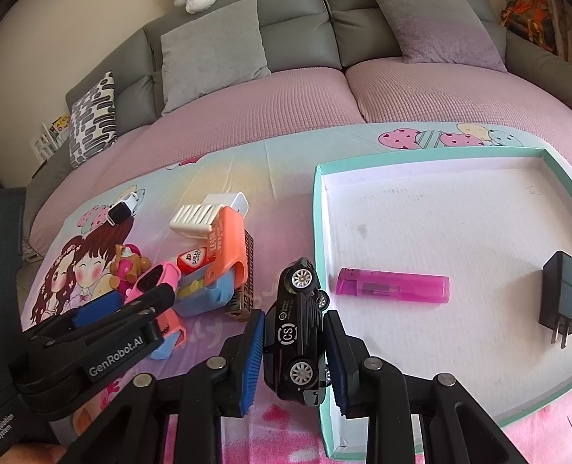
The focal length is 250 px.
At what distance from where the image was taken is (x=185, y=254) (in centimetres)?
22.1

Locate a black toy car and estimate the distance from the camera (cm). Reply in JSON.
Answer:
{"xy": [296, 329], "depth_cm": 9.8}

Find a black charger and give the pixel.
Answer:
[562, 299]

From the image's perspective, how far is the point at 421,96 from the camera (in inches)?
14.26

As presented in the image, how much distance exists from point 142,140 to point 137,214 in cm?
44.9

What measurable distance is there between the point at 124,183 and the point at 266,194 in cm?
38.8

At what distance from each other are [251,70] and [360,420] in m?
0.842

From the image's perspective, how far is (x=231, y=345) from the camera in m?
0.091

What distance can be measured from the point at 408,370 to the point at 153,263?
264 mm

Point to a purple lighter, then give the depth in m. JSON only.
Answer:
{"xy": [393, 286], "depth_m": 0.150}

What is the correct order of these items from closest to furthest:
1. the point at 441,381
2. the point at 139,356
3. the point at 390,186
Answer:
1. the point at 441,381
2. the point at 139,356
3. the point at 390,186

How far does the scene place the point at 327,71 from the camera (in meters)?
0.662

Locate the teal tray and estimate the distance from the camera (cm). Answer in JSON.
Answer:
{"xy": [427, 154], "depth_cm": 20.2}

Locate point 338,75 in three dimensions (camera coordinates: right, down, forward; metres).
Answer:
(0.162, -0.500, 0.659)

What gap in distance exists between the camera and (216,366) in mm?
73

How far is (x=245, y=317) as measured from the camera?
0.180 metres

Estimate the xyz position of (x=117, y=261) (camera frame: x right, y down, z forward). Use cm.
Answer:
(-16.2, 2.5, 19.7)

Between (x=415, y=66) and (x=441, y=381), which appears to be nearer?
(x=441, y=381)

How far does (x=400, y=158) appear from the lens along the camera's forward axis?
0.210m

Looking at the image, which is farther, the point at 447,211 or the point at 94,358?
the point at 447,211

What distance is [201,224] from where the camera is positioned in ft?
0.672
